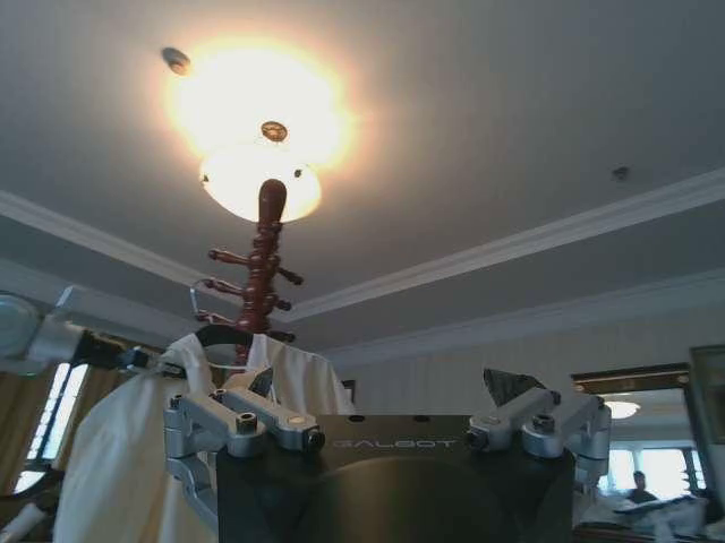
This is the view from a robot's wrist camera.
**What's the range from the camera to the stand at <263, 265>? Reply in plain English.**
Along the camera's viewing axis, the stand at <263, 265> is 1.17 metres out.

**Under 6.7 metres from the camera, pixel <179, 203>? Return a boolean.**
true

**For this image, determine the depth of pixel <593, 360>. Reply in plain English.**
Pixel <593, 360> appears at a camera distance of 3.39 metres.

